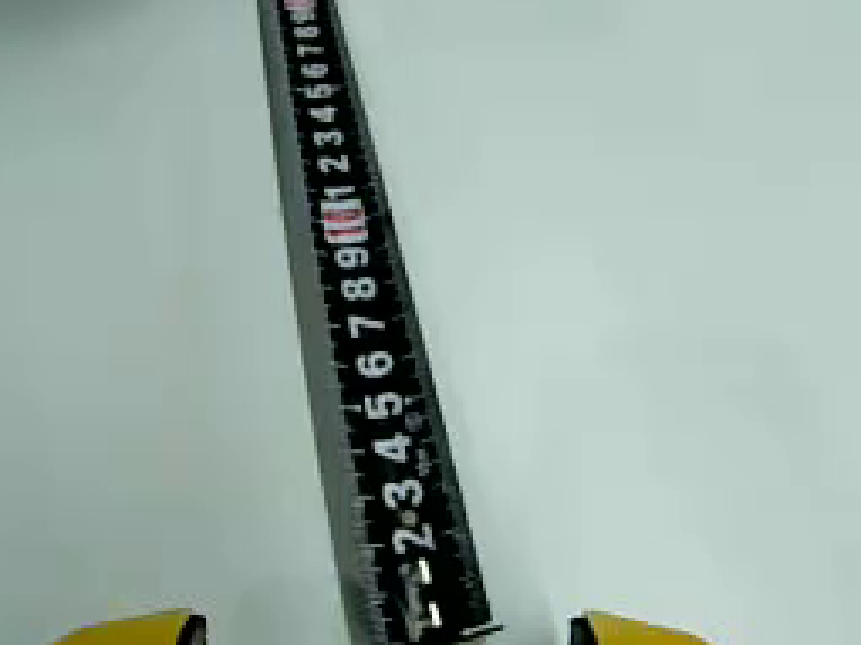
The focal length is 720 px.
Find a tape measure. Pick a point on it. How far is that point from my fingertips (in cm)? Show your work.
Where the fingertips would meet: at (406, 592), depth ~ 12.5 cm
Tape measure: at (413, 572), depth ~ 13.3 cm
Ahead = object depth - fingertip depth = 13.3 - 12.5 = 0.8 cm
Right of the fingertips ~ 0.2 cm
Down from the fingertips ~ -0.1 cm
Total distance = sqrt(ahead**2 + right**2 + down**2) = sqrt(0.8**2 + 0.2**2 + (-0.1)**2) = 0.8 cm
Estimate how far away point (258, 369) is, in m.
0.172
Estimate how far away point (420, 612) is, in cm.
12.8
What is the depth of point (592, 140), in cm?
20.8
